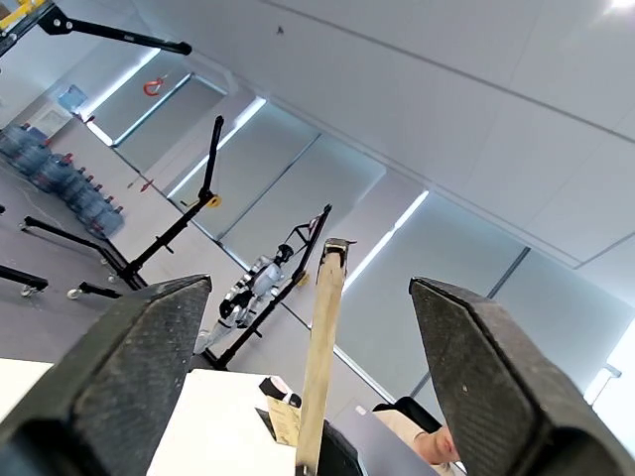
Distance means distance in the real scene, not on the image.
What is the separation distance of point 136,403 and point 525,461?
2.90 inches

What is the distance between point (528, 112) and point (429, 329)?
1944mm

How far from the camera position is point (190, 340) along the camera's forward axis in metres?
0.088

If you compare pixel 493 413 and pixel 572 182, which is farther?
pixel 572 182

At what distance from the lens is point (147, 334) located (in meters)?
0.066

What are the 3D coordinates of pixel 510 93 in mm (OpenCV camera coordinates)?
(973, -838, 1524)

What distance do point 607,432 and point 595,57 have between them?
5.830ft

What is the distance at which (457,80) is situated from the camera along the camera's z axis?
1.654m

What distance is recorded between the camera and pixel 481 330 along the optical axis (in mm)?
63

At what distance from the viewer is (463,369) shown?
68 millimetres

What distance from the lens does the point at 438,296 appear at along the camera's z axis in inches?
3.24

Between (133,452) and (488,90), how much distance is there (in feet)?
6.622

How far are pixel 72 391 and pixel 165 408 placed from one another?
0.030 meters

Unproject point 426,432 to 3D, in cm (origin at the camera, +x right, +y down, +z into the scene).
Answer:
(38.2, 61.4, 106.6)

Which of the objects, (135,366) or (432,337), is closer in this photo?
(135,366)

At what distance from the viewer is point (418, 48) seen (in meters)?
1.658

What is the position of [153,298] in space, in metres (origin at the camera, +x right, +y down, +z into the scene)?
(-0.039, 0.009, 0.072)

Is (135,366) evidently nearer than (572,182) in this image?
Yes

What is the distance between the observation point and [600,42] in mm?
1136

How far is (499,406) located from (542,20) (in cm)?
176.8

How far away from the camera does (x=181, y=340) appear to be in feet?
0.269

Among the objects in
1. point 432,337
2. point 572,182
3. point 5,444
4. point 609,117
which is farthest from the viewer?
point 572,182

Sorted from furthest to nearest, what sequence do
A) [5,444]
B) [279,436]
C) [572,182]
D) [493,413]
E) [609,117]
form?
[572,182] → [609,117] → [279,436] → [493,413] → [5,444]
